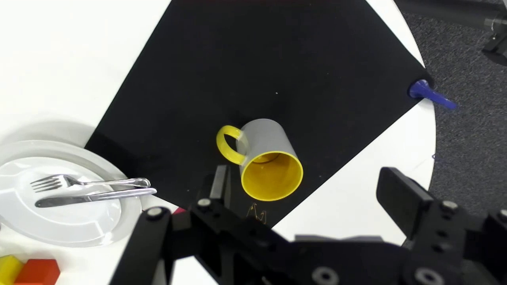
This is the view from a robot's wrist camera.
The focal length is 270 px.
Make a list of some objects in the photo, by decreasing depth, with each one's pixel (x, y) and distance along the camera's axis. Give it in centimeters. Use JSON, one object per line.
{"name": "white plate", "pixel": [101, 223], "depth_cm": 48.3}
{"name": "silver knife", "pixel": [54, 201], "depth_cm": 44.6}
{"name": "silver fork", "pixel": [52, 182], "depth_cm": 42.6}
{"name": "gray and yellow mug", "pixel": [270, 170], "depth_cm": 42.2}
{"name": "blue plastic object", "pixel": [421, 88], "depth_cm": 40.5}
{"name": "black mat", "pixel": [332, 73], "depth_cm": 38.9}

